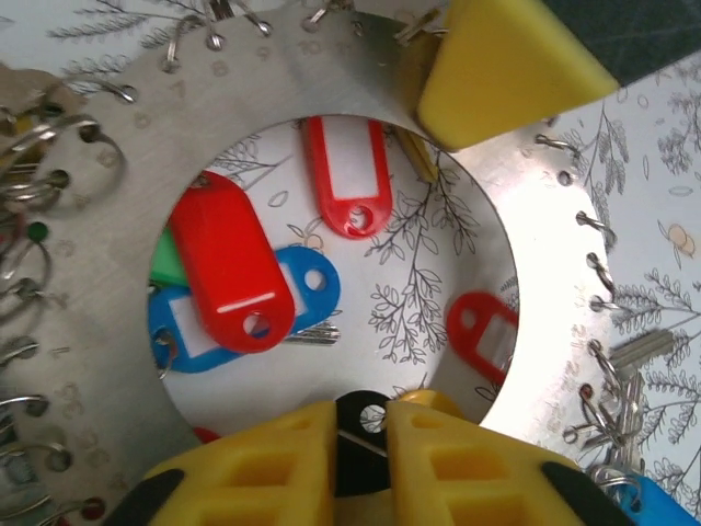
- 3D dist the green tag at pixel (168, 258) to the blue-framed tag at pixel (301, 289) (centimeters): 3
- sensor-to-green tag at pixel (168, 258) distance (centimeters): 10
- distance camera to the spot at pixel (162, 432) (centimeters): 9
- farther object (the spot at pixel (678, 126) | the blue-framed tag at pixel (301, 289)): spot at pixel (678, 126)
